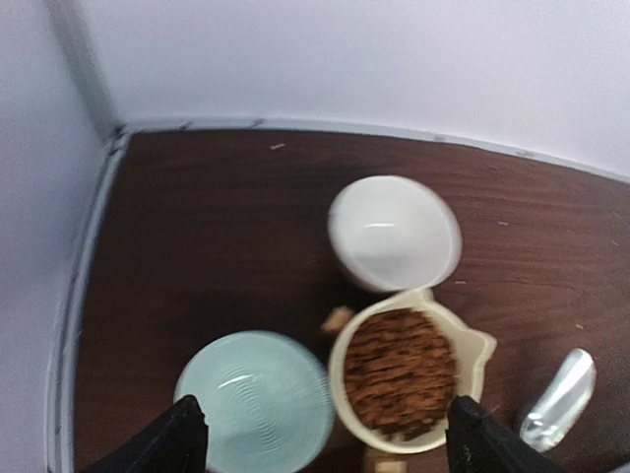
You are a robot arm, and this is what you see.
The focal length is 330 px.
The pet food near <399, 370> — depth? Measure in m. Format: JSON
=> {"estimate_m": 0.254}
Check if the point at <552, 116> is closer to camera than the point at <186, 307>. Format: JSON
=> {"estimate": false}
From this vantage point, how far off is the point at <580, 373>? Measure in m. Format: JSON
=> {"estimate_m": 0.251}
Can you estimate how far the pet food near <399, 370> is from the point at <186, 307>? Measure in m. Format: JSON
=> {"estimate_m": 0.203}
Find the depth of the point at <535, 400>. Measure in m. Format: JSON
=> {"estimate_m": 0.294}
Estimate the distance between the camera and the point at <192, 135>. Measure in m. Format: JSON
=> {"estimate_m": 0.404}
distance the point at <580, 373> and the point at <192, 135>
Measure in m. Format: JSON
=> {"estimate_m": 0.540}
